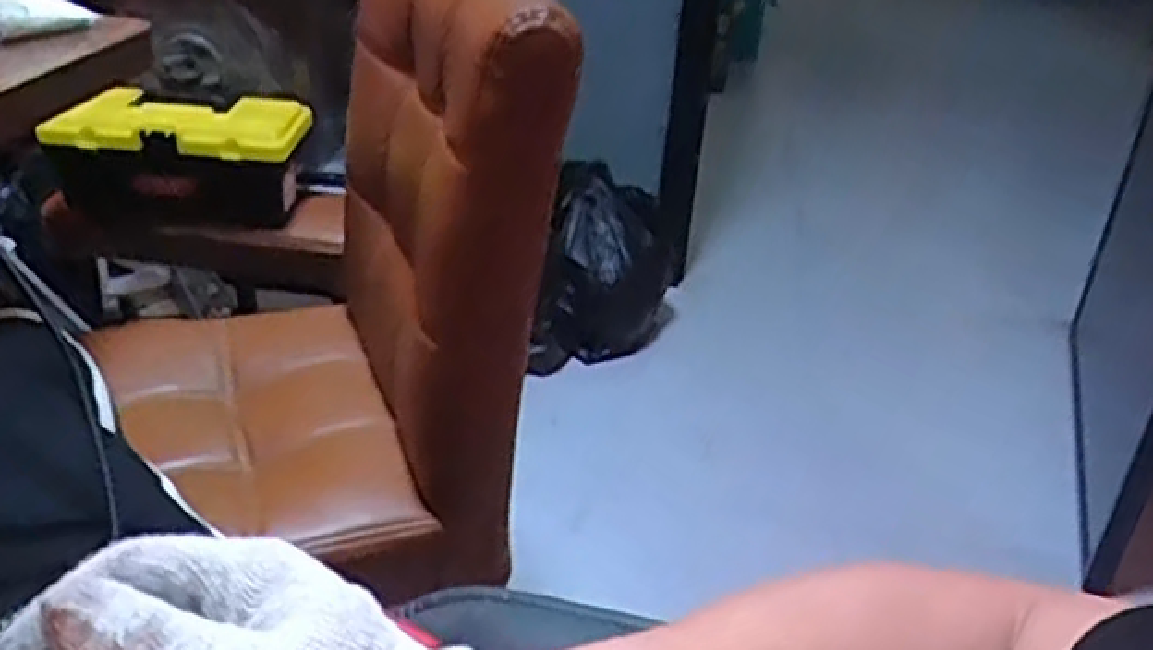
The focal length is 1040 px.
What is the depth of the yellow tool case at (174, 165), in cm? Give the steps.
Edges: (34, 134), (298, 149)
Actual span ≈ 32.2 cm
Span in pixels = √((298 − 34)² + (149 − 134)²) = 264 px
Distance = focal length × actual span / span in pixels = 1040 × 32.2 / 264 = 126.8 cm
